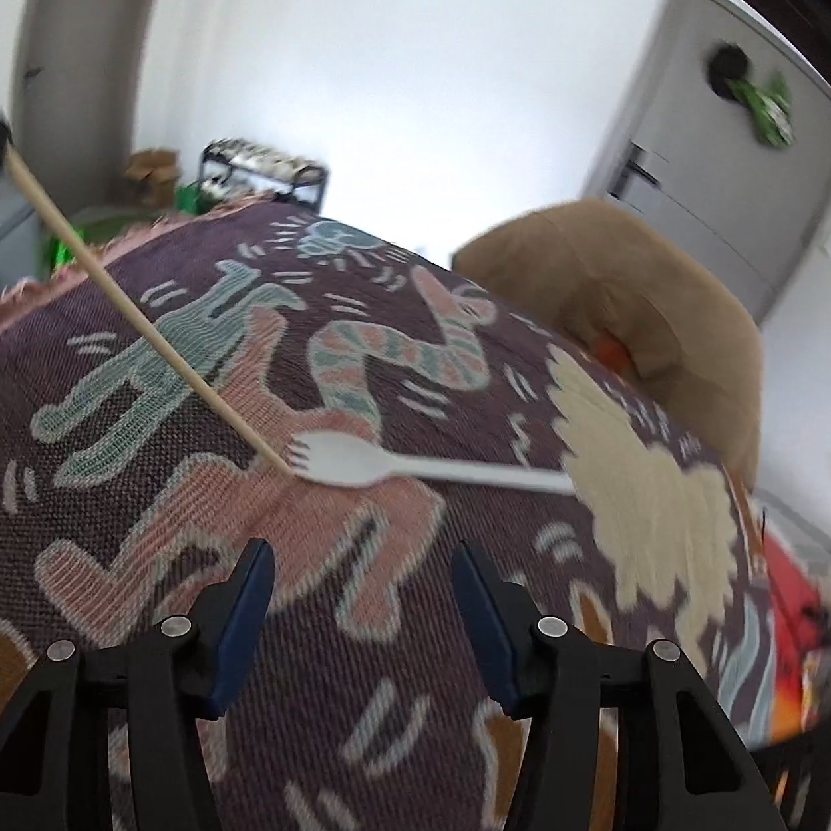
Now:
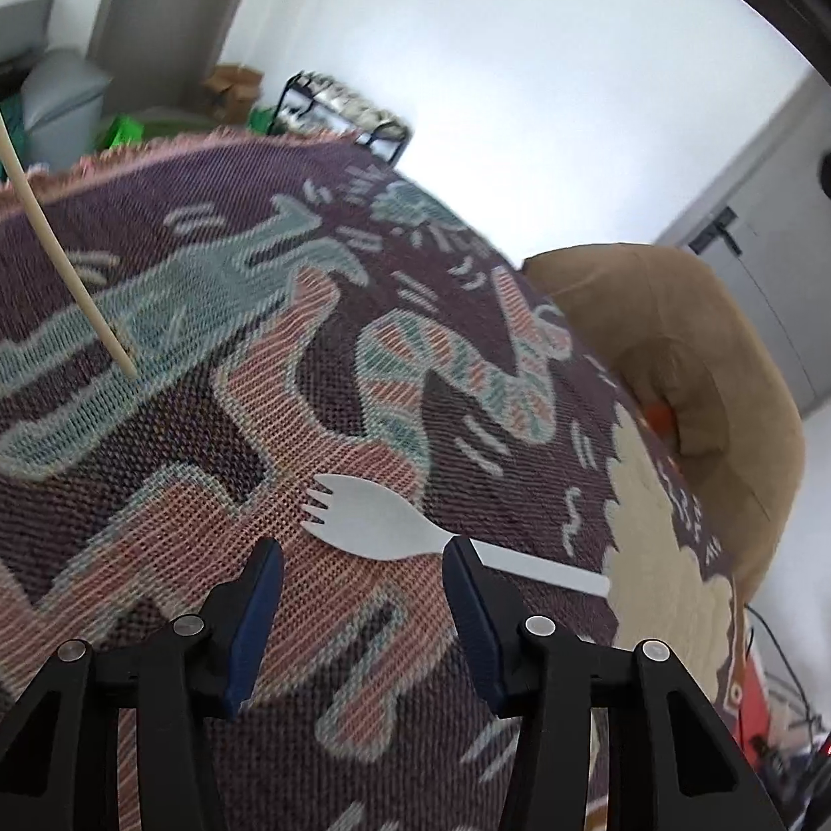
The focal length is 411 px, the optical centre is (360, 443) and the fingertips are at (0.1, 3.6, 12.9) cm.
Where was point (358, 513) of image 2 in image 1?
[330, 458]
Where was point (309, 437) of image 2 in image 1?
[284, 418]
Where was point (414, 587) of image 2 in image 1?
[389, 502]
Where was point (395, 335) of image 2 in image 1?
[335, 338]
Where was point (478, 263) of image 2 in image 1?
[397, 269]
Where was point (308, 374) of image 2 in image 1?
[275, 379]
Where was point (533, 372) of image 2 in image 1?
[460, 338]
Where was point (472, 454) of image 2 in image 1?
[414, 405]
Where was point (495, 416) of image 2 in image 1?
[430, 376]
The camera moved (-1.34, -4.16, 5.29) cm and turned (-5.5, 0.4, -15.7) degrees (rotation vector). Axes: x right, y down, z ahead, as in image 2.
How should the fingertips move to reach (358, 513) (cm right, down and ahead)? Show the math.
In image 1: (330, 458)
Lens distortion: small
Corrected for the turn = (330, 458) rotated by (5.5, -0.4, 15.7) degrees = (330, 410)
Shift in y = 410 - 513 = -103 px
Pixels from centre = 410 - 443 = -33 px
Depth = (focal length · move down - pixels from centre · move ahead) / shift = (411 · (-4.16) - (-33) · 5.29) / (-103) = (-1709.76 - (-174.57)) / (-103) = -1535.19 / (-103) = 14.9 cm
Right of the camera = (x - centre x) · depth / focal length = (358 - 360) · 14.9 / 411 = -0.1 cm
Down from the camera = (y - centre y) · depth / focal length = (513 - 443) · 14.9 / 411 = 2.5 cm
Offset = (right, down, depth) - fingertips = (-0.1, 2.5, 14.9) - (0.1, 3.6, 12.9) = (-0.2, -1.1, 2.0) cm
Between the fingers? no
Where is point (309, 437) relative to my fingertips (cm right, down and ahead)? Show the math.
In image 1: (284, 418)
Lens distortion: small
Corrected for the turn = (284, 418) rotated by (5.5, -0.4, 15.7) degrees = (295, 358)
Shift in y = 358 - 437 = -79 px
Pixels from centre = 358 - 443 = -85 px
Depth = (focal length · move down - pixels from centre · move ahead) / shift = (411 · (-4.16) - (-85) · 5.29) / (-79) = (-1709.76 - (-449.65)) / (-79) = -1260.11 / (-79) = 16.0 cm
Right of the camera = (x - centre x) · depth / focal length = (309 - 360) · 16.0 / 411 = -2.0 cm
Down from the camera = (y - centre y) · depth / focal length = (437 - 443) · 16.0 / 411 = -0.2 cm
Offset = (right, down, depth) - fingertips = (-2.0, -0.2, 16.0) - (0.1, 3.6, 12.9) = (-2.1, -3.8, 3.1) cm
Between the fingers? no
